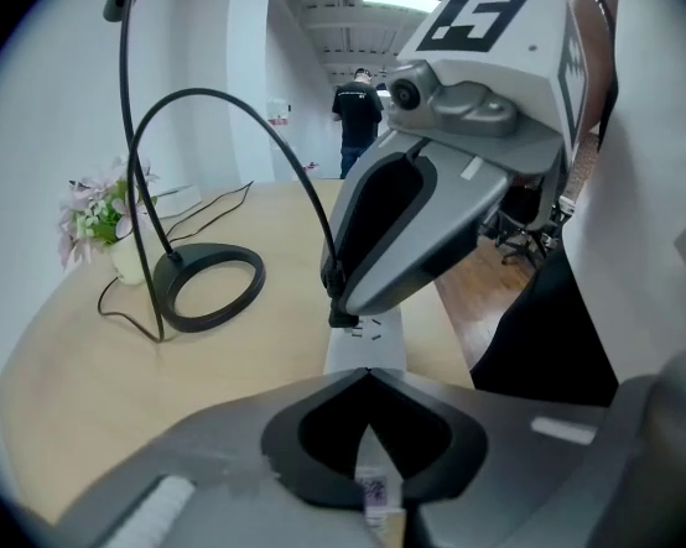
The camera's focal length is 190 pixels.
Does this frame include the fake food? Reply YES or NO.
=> NO
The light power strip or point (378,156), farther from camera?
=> light power strip
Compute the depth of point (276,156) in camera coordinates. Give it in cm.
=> 141.9
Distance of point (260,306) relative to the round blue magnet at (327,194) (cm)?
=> round blue magnet not found
